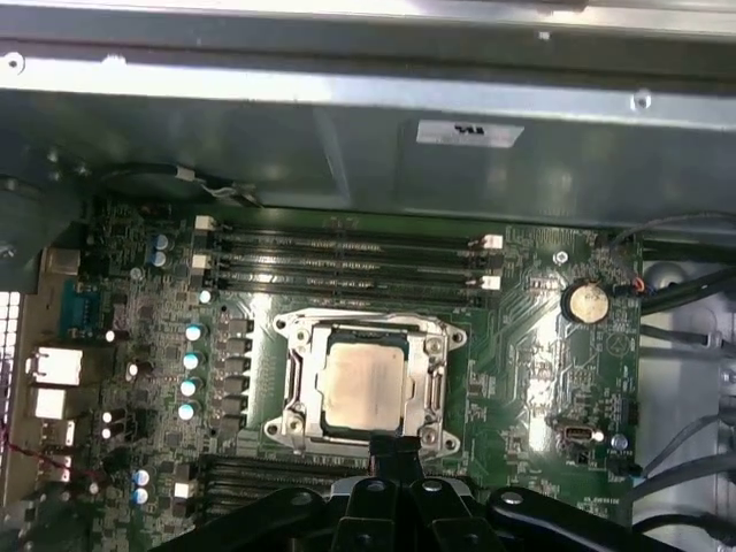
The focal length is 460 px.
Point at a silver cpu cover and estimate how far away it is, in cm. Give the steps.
Pixel: (366, 373)
Edge pixels: (286, 379), (444, 388)
Span in pixels = sqrt((444 - 286)**2 + (388 - 379)**2) = 158 px
True span ~ 8.2 cm
Depth = focal length * true span / span in pixels = 460 * 8.2 / 158 = 23.9 cm
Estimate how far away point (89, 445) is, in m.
0.240
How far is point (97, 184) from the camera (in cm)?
20.4
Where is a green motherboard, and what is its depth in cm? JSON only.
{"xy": [543, 374], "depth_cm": 23.9}
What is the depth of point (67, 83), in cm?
10.1
